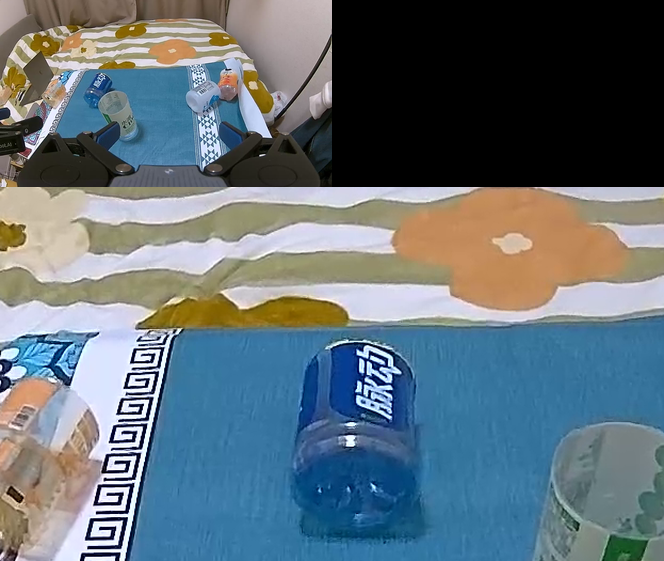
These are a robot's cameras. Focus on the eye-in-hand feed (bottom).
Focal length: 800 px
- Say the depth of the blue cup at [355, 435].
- 37.6 centimeters.
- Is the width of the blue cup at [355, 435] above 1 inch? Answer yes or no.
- Yes
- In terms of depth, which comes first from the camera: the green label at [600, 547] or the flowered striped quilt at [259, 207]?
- Closer: the green label
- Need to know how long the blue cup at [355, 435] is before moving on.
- That's around 10.6 centimeters.
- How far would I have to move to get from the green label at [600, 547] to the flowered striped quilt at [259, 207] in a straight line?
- It comes to 85.3 centimeters.
